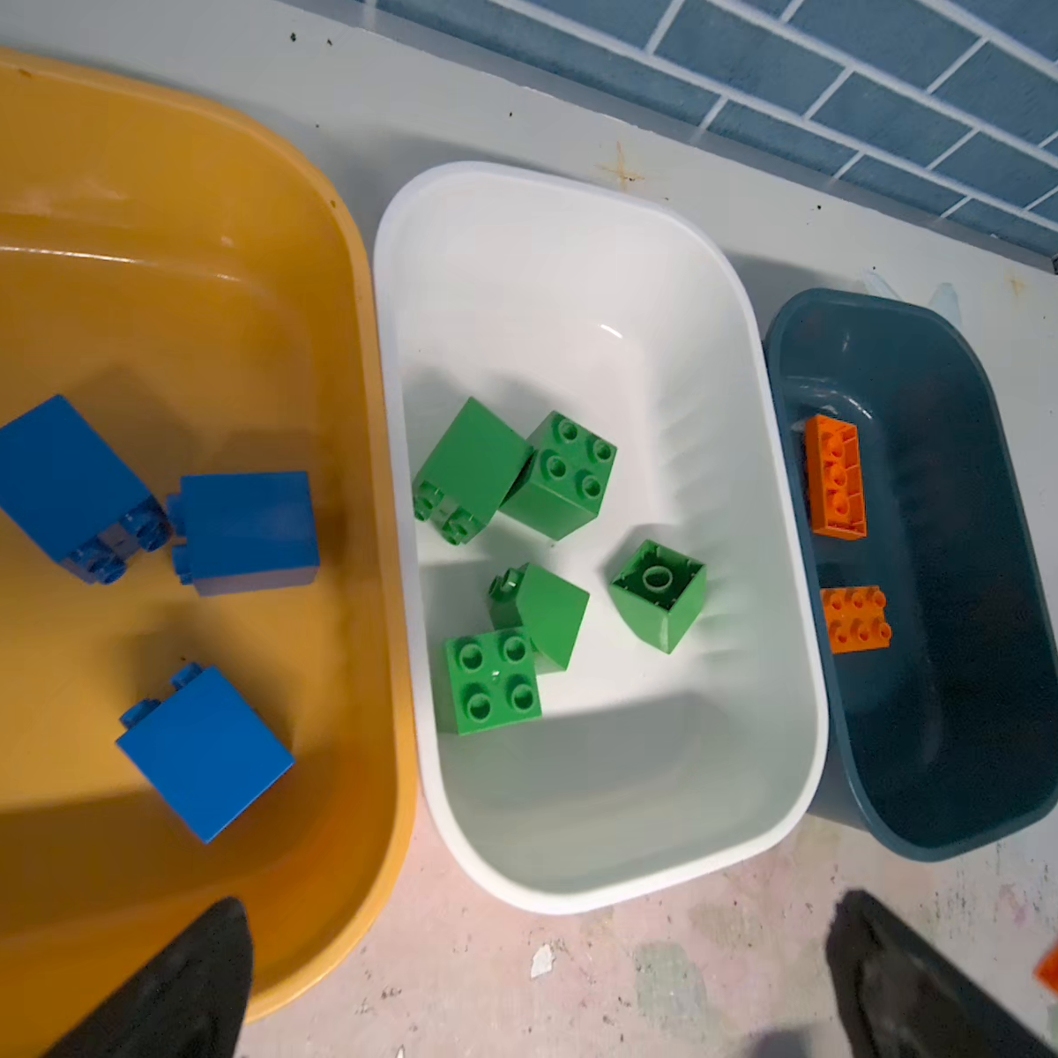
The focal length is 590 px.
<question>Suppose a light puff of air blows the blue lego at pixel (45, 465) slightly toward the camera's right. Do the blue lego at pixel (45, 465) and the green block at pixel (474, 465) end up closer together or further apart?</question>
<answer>Closer together.</answer>
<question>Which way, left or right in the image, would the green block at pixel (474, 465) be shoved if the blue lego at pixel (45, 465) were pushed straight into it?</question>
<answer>Right.</answer>
